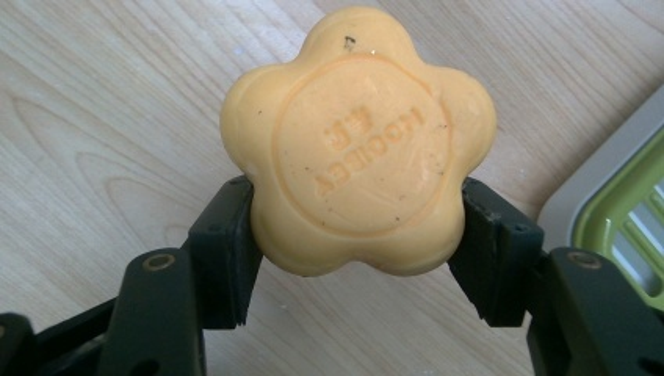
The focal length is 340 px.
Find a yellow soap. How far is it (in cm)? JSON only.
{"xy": [357, 126], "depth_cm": 7.0}
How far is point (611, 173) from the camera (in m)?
0.134
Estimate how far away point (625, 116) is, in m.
0.157
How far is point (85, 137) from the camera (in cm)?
13.4
